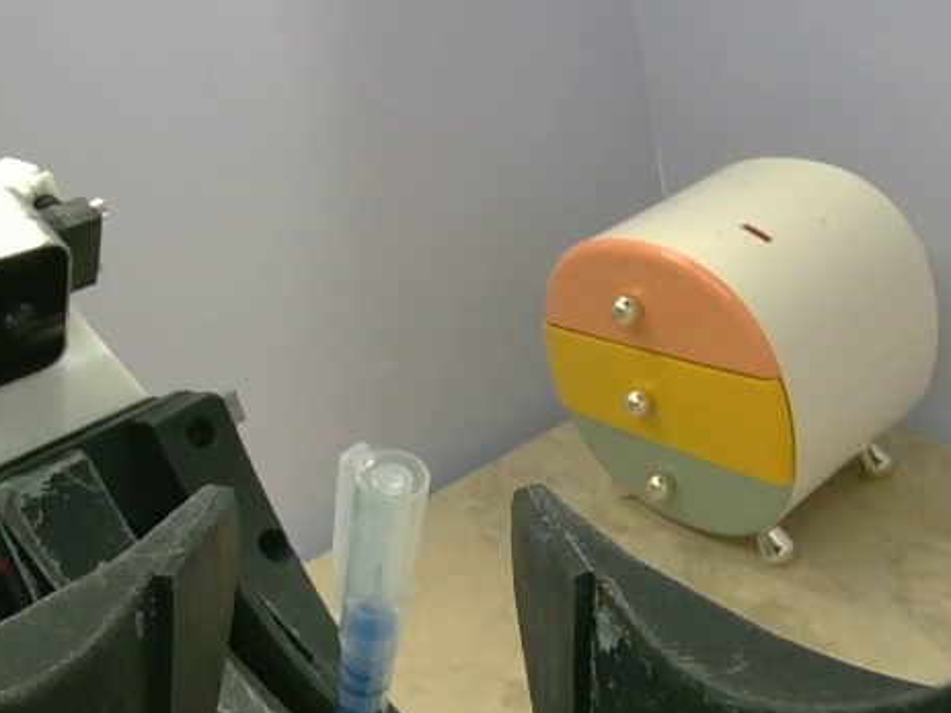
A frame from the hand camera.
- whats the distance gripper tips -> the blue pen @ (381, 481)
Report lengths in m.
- 0.016 m
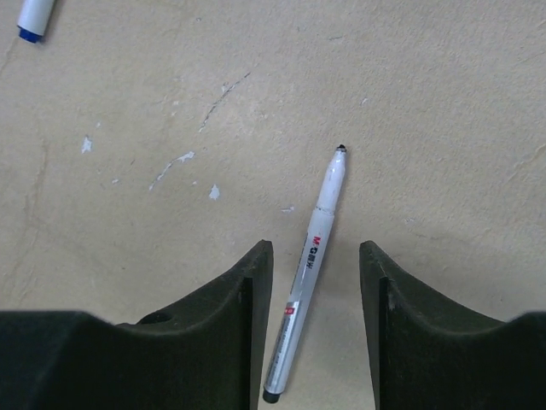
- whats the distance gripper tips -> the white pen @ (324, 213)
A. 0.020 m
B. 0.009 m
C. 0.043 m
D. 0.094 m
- A. 0.020 m
